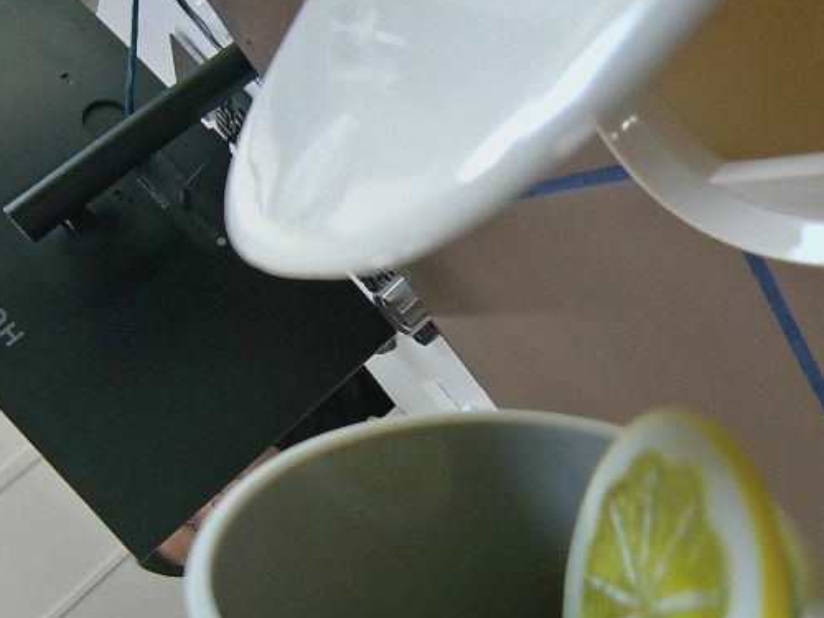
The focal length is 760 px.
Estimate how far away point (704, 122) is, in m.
0.19
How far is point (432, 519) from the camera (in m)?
0.15
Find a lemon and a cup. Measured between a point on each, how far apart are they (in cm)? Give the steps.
Lemon: at (678, 607), depth ≈ 11.4 cm
Cup: at (373, 582), depth ≈ 14.4 cm
Gap across the image ≈ 4.7 cm
Depth gap = 14.4 - 11.4 = 3.0 cm
Straight-line distance = √(gap across the image² + depth gap²) = √(4.7² + 3.0²) = 5.6 cm
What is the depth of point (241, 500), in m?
0.12
